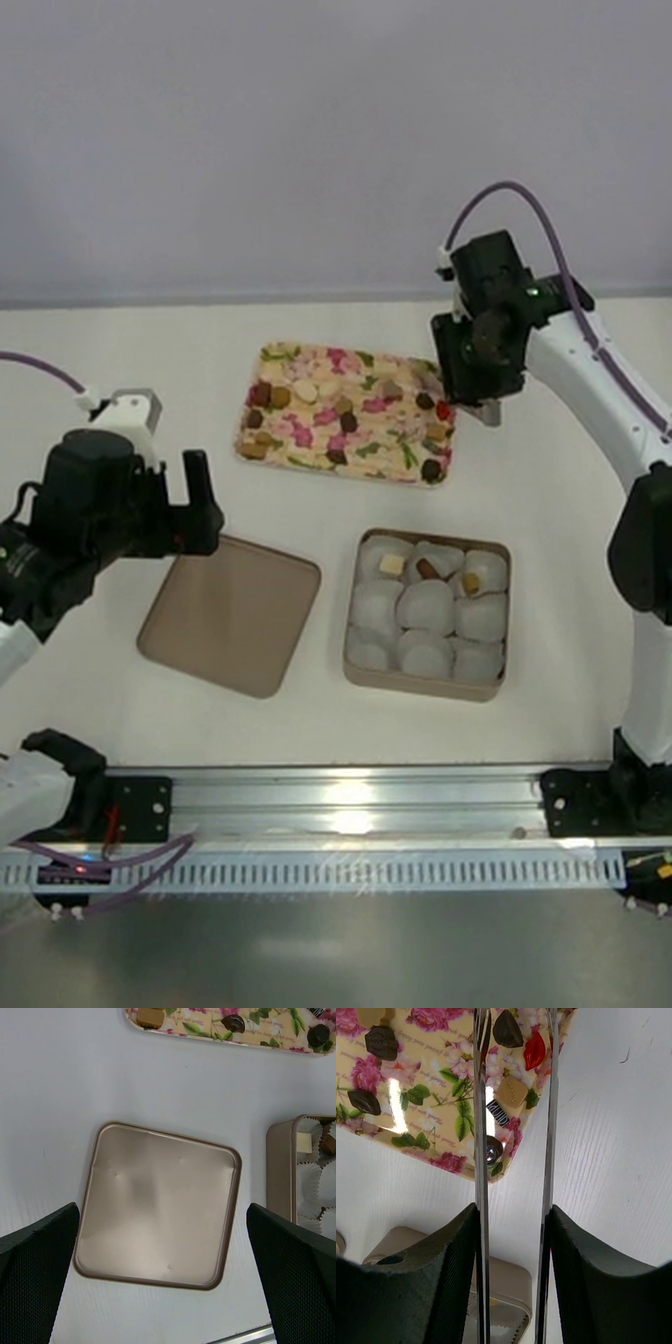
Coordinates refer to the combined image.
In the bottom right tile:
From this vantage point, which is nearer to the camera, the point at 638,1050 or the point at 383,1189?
the point at 638,1050

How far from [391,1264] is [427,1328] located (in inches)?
0.71

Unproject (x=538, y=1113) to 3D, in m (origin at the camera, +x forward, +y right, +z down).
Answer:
(0.267, 0.034, -0.061)

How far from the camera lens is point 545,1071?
24.1 centimetres

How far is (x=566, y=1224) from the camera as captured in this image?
10.7cm

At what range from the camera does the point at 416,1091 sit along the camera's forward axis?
0.870ft

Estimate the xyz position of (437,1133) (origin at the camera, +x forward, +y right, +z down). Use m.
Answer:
(0.279, -0.066, -0.043)

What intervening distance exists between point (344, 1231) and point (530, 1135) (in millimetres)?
247

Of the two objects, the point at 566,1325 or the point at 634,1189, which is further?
the point at 634,1189

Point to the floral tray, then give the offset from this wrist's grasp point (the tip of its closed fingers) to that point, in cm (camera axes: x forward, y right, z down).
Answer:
(433, 1140), offset (13.3, -7.6, -5.4)

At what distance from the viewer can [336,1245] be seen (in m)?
0.34

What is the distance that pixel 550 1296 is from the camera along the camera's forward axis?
34.4 centimetres

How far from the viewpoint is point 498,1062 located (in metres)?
0.25

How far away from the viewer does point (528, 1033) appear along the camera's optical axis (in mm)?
240

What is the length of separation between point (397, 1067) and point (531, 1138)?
0.14 m

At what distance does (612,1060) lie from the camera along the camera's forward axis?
0.24 meters

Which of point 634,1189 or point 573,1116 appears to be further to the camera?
point 634,1189

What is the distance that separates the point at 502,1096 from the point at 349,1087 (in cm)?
14.9
